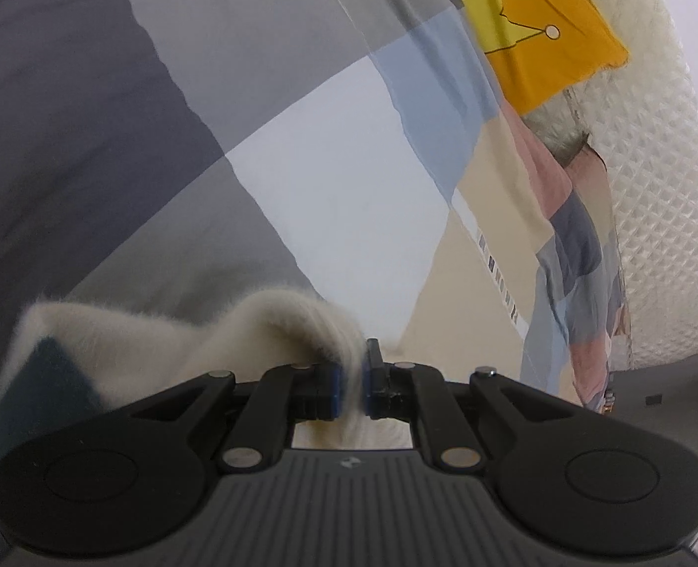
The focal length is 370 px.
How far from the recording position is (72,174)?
108 millimetres

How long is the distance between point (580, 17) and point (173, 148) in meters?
0.740

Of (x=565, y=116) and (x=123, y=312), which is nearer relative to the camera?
(x=123, y=312)

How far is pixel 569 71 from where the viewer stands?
0.537 metres

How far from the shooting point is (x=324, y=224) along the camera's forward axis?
0.706 feet

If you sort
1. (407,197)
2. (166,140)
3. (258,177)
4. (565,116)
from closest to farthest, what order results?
(166,140)
(258,177)
(407,197)
(565,116)

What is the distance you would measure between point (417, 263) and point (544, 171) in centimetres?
47.0

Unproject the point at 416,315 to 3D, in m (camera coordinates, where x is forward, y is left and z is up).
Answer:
(0.279, -0.050, -0.025)

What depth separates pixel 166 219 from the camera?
141 mm

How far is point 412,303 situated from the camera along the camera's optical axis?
27.7 cm

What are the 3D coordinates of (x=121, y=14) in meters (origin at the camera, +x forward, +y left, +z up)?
(0.119, 0.111, 0.127)

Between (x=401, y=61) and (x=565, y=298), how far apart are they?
21.75 inches

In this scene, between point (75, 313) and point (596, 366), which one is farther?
point (596, 366)

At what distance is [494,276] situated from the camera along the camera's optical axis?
1.382 feet

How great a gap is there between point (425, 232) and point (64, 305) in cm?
26.8

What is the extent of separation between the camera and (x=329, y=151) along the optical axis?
0.744 ft

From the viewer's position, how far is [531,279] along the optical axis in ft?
1.748

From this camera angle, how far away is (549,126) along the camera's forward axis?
719mm

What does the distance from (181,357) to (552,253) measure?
625 mm

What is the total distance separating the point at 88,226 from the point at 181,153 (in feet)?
0.182

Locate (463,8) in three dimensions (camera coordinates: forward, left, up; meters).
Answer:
(0.436, -0.176, 0.415)

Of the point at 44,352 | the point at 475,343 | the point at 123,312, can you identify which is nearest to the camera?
the point at 44,352

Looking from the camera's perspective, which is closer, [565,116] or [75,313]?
[75,313]
